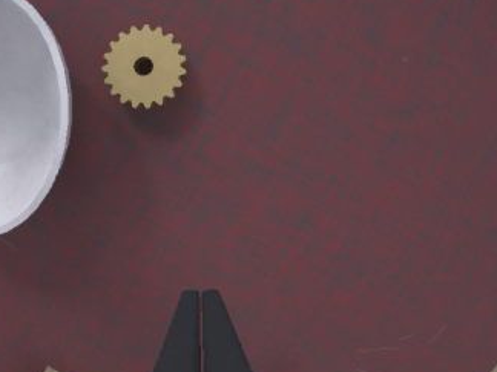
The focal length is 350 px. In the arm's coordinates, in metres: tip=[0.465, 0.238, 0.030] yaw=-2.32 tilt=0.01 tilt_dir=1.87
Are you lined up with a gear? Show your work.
Gear: pixel (129, 58)
Spot straight below the gripper: (200, 236)
Gap right in the picture ~ -0.028 m
Gap up in the picture ~ 0.083 m
Picture right, in the arm's axes = (cos(yaw), sin(yaw)) = (cos(-2.32), sin(-2.32)) = (-0.681, -0.732)
Picture up, in the arm's axes = (-sin(yaw), cos(yaw)) = (0.732, -0.681)
Move = gap right * picture right + gap up * picture up = -0.028 * (-0.681, -0.732) + 0.083 * (0.732, -0.681) = (0.080, -0.036) m
New position = tip + move = (0.465, 0.238) + (0.080, -0.036) = (0.545, 0.202) m
Length of the move = sqrt(0.080**2 + (-0.036)**2) = 0.088 m
Lined up (within 0.02 m)? 0.088 >= 0.02, so no
